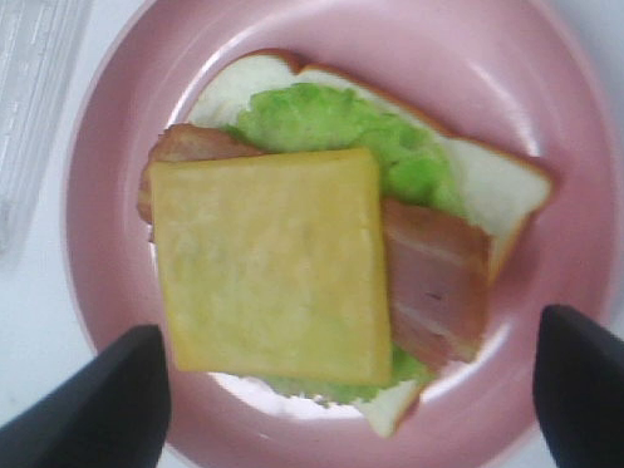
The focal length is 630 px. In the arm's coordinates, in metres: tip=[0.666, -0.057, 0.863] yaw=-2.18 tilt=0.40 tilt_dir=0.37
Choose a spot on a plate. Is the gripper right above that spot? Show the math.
Plate: pixel (398, 4)
Going straight down, the gripper lands at: (421, 257)
Gap right in the image ≈ -0.017 m
Gap up in the image ≈ 0.086 m
Image right, in the arm's axes = (cos(yaw), sin(yaw)) = (cos(-2.18), sin(-2.18)) = (-0.572, -0.820)
Image up, in the arm's axes = (-sin(yaw), cos(yaw)) = (0.820, -0.572)
Move = gap right * image right + gap up * image up = -0.017 * (-0.572, -0.820) + 0.086 * (0.820, -0.572) = (0.080, -0.035) m
New position = tip + move = (0.666, -0.057) + (0.080, -0.035) = (0.746, -0.092) m
Distance to move = sqrt(0.080^2 + (-0.035)^2) = 0.087 m
Lined up (within 0.02 m)? 0.087 >= 0.02, so no
